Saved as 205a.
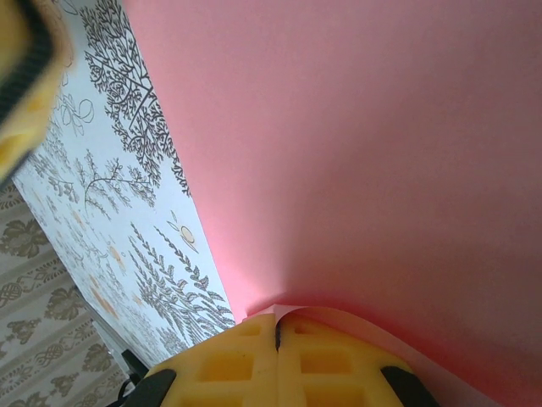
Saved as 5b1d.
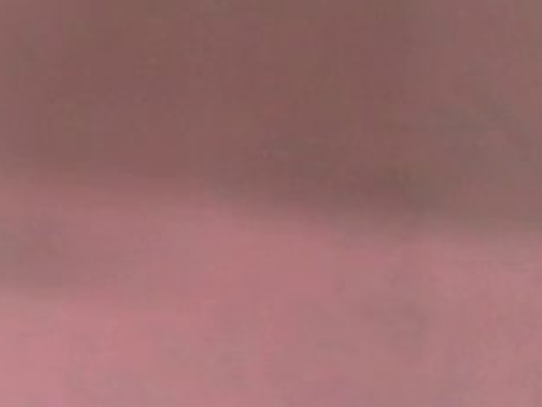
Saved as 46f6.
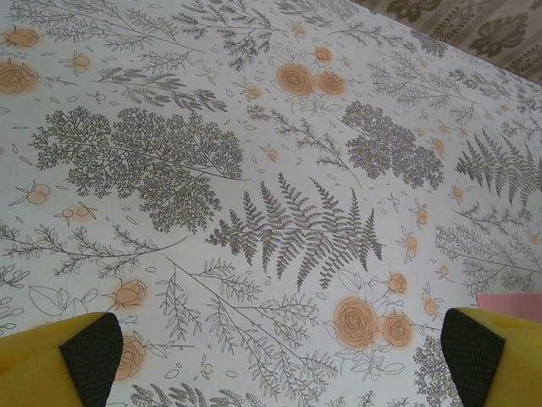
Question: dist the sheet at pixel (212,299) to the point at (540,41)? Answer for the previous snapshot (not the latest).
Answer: 8.2 cm

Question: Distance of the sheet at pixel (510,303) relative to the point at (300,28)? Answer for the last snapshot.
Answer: 36.5 cm

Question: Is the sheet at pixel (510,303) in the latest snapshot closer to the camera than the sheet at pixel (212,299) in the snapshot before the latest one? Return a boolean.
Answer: false

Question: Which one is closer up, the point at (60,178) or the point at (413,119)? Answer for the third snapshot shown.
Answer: the point at (60,178)

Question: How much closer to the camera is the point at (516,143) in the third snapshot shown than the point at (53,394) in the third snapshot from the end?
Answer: 17.1 cm

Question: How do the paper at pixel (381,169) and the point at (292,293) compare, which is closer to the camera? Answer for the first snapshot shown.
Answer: the paper at pixel (381,169)

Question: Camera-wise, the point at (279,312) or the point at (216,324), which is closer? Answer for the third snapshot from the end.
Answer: the point at (279,312)

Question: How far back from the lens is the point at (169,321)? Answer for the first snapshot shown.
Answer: 20.9 cm

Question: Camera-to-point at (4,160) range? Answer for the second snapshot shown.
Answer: 12.9 cm

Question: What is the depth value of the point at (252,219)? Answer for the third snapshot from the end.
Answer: 9.0 cm

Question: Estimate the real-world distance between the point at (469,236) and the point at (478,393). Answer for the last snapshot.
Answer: 30.8 cm

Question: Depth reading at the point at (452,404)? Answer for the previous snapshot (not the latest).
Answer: 15.2 cm

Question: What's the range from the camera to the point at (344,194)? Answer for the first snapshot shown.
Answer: 6.5 cm

